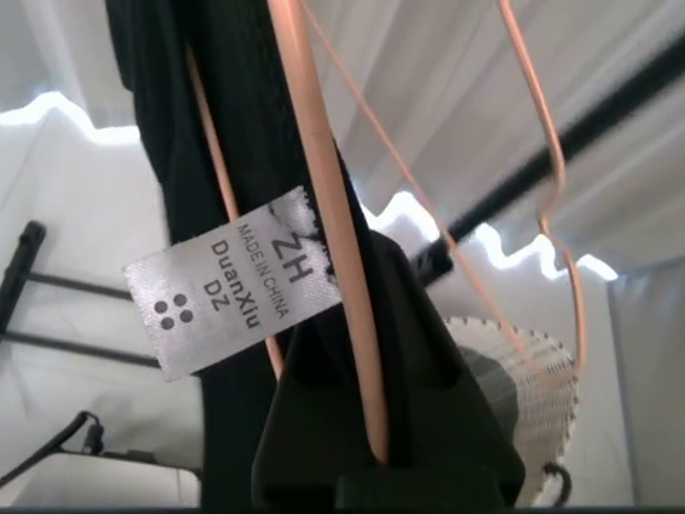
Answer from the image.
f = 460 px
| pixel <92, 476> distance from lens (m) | 0.728 |
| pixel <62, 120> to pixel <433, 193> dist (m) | 1.010 |
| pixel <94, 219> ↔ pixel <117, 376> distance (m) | 0.397 |
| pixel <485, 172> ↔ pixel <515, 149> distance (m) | 0.106 |
